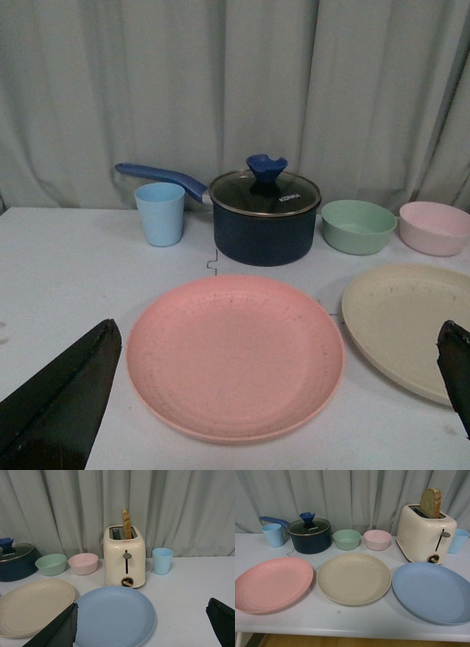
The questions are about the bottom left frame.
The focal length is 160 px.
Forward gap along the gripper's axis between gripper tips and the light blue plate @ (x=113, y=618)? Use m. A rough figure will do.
~0.22 m
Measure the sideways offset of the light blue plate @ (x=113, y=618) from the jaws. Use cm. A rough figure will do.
3 cm left
